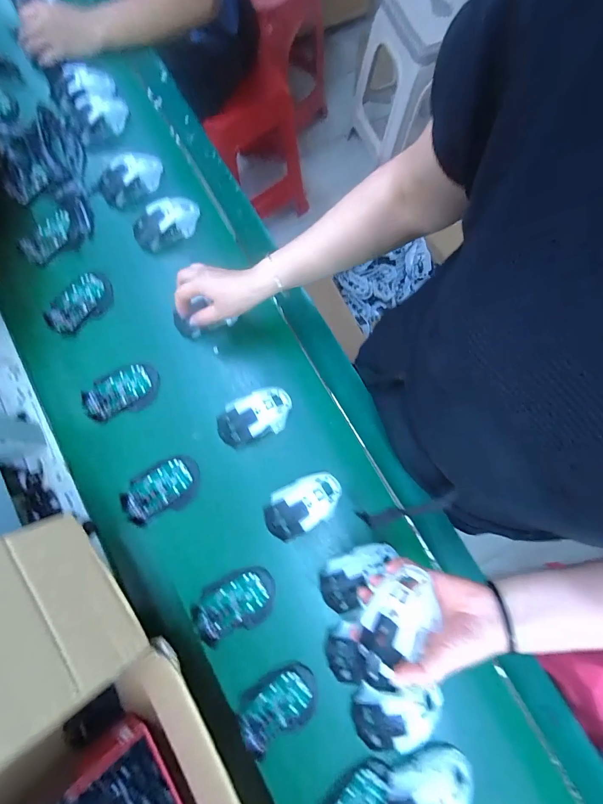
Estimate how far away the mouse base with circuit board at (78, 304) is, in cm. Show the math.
Edges: (49, 328), (107, 280)
Actual span ≈ 12.5 cm
Span in pixels = sqrt((107 - 49)^2 + (328 - 280)^2) = 75 px
Focal length ≈ 340 px
Depth = focal length * actual span / span in pixels = 340 * 12.5 / 75 = 56.7 cm
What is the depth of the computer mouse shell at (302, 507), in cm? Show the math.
Edges: (266, 526), (340, 485)
Actual span ≈ 12.2 cm
Span in pixels = sqrt((340 - 266)^2 + (526 - 485)^2) = 85 px
Depth = focal length * actual span / span in pixels = 340 * 12.2 / 85 = 48.8 cm
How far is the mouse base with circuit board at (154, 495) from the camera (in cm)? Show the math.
Edges: (122, 509), (198, 470)
Actual span ≈ 12.5 cm
Span in pixels = sqrt((198 - 122)^2 + (509 - 470)^2) = 85 px
Depth = focal length * actual span / span in pixels = 340 * 12.5 / 85 = 50.0 cm
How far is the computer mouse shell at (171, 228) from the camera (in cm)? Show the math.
Edges: (134, 225), (197, 225)
Actual span ≈ 10.8 cm
Span in pixels = 197 - 134 = 63 px
Depth = focal length * actual span / span in pixels = 340 * 10.8 / 63 = 58.3 cm
